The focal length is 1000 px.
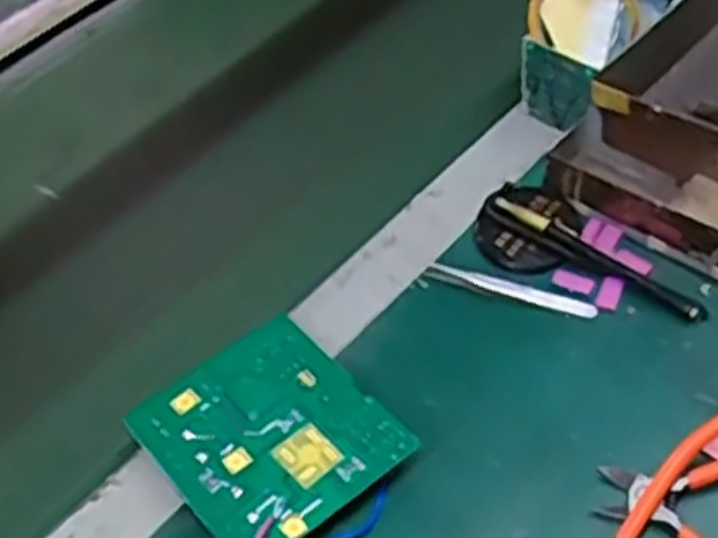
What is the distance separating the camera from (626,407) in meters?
0.57

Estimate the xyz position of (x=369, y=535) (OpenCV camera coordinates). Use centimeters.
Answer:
(0.6, 14.2, 52.8)

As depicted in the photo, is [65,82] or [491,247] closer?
[491,247]

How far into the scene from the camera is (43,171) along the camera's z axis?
2.498 feet

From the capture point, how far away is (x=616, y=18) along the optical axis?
0.71 meters

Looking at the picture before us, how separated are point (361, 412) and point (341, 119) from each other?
0.28 m

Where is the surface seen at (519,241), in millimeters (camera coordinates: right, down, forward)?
(103, -18, 639)

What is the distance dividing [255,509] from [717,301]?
0.30m

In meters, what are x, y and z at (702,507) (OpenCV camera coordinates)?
(0.179, 0.125, 0.511)

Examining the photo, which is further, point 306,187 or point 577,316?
point 306,187

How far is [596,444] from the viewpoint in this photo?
0.55 m

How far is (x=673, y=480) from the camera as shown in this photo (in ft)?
1.67

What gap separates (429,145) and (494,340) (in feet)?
0.63

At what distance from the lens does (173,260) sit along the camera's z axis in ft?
2.48

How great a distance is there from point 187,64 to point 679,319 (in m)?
0.46

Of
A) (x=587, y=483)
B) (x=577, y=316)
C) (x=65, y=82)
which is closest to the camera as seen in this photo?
(x=587, y=483)

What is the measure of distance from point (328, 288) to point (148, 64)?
12.46 inches

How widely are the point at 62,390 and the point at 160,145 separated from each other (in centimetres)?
19.3

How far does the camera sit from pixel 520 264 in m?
0.63

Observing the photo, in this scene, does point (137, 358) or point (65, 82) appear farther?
point (65, 82)

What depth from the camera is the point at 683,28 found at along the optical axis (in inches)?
26.08

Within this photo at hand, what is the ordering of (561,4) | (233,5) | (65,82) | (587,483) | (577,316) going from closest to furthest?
(587,483)
(577,316)
(561,4)
(65,82)
(233,5)

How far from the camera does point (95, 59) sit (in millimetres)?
861
